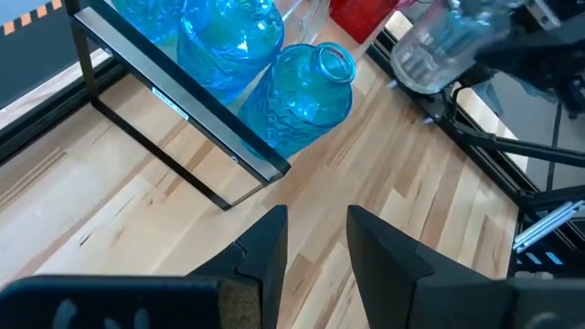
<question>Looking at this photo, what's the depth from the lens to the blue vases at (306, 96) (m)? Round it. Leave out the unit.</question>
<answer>0.19</answer>
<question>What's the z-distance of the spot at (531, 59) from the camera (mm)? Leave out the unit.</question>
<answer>234</answer>
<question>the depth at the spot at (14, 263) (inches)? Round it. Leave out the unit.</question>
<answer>11</answer>
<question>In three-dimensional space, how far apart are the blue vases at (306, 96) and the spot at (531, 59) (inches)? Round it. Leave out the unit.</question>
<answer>8</answer>
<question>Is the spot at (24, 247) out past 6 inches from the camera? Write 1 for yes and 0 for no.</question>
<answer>1</answer>
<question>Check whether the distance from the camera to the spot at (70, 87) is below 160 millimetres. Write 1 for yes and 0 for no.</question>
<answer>0</answer>
